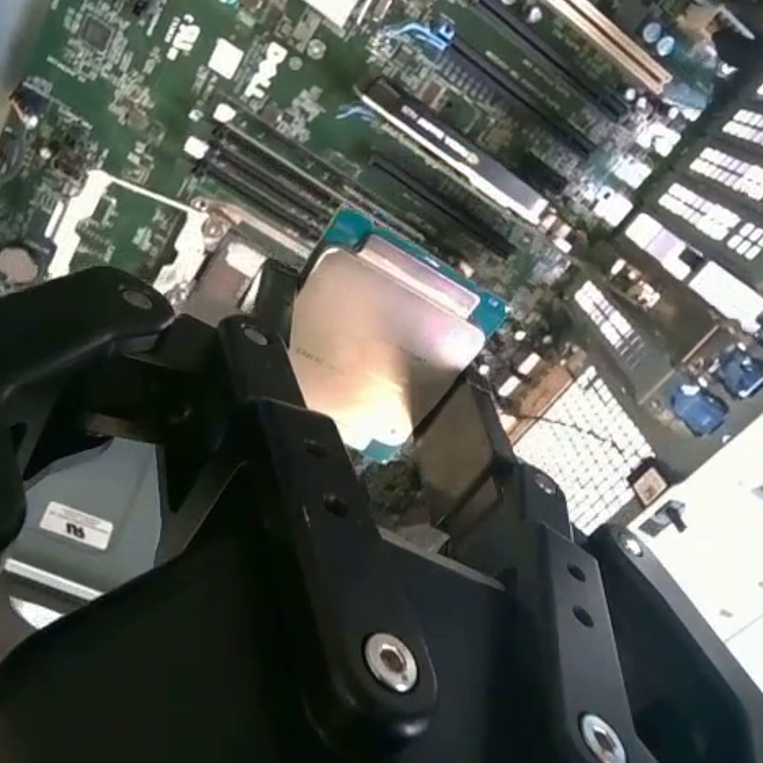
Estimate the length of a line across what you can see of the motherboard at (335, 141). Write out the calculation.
Actual size: about 31.1 cm
Edge pixels: (2, 141), (634, 141)
Size in pixels = 634 - 2 = 632 px
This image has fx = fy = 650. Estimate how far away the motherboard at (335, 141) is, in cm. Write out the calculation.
Distance from the camera = focal length * actual size / size in pixels = 650 * 31.1 / 632 = 32.0 cm
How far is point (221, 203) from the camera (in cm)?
32.8
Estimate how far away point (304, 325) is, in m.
0.136
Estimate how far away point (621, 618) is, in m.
0.103
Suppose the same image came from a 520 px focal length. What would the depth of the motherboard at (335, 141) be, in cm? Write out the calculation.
Distance from the camera = focal length * actual size / size in pixels = 520 * 31.1 / 632 = 25.6 cm
